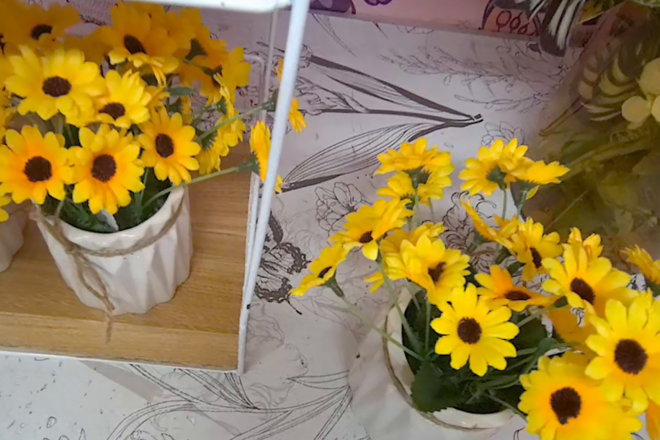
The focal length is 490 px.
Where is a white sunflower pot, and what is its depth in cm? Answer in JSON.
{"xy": [134, 264], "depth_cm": 28.3}
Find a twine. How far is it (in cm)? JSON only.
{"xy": [81, 254], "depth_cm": 27.3}
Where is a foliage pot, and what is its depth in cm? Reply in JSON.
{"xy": [658, 182], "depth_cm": 32.3}
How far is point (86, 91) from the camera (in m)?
0.206
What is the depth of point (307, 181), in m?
0.412
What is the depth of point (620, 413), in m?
0.194
